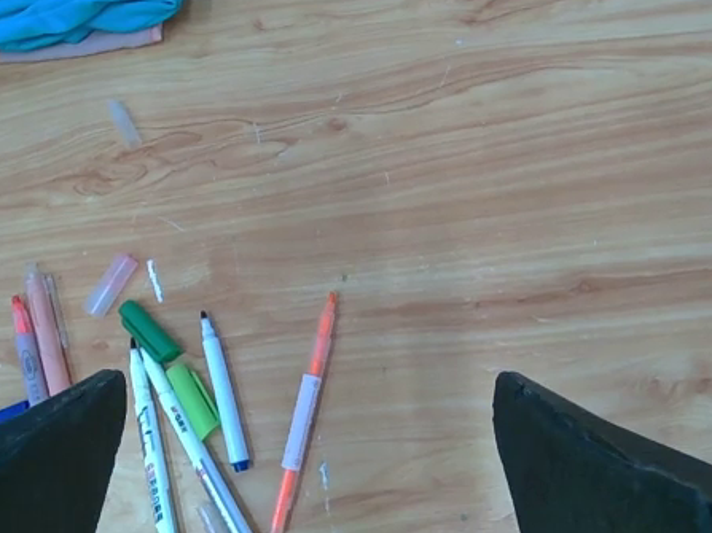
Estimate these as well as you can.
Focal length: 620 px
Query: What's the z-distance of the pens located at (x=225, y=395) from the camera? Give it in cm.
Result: Approximately 31.7 centimeters.
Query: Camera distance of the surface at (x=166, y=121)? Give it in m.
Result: 0.368 meters or so.
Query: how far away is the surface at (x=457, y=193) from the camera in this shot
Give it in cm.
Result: Looks like 34.1 centimeters.
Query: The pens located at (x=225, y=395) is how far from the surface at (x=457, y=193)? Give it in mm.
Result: I'd say 164 millimeters.
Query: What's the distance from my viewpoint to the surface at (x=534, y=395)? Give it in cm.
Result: Depth: 12.8 centimeters.
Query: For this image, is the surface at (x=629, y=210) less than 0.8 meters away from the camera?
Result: Yes.
